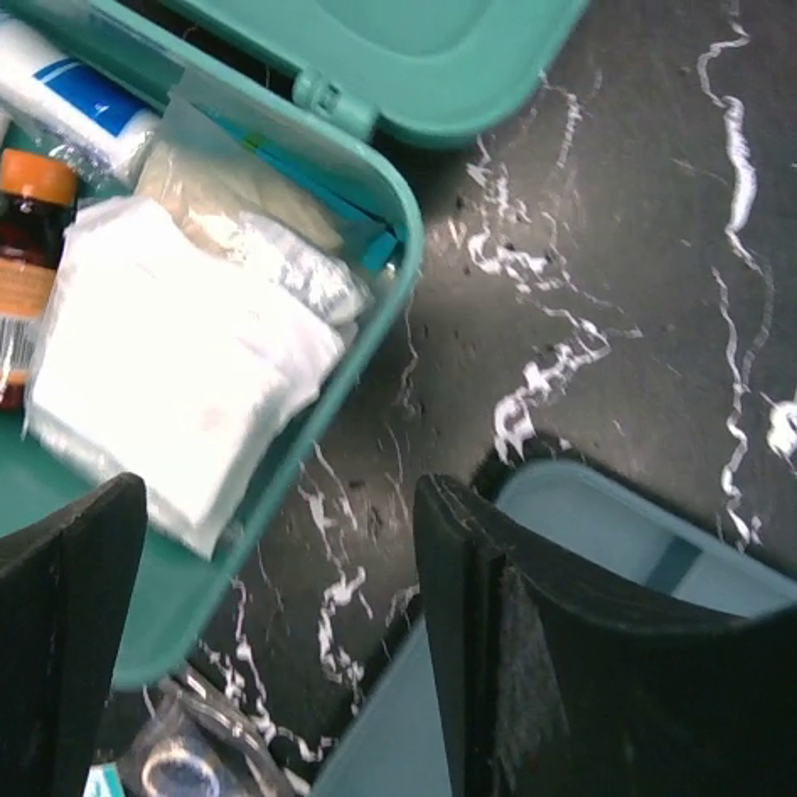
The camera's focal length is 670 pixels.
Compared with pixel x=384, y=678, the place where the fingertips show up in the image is higher.
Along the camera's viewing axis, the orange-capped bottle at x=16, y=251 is 24.8 cm out.
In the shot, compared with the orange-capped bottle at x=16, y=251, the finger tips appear lower.
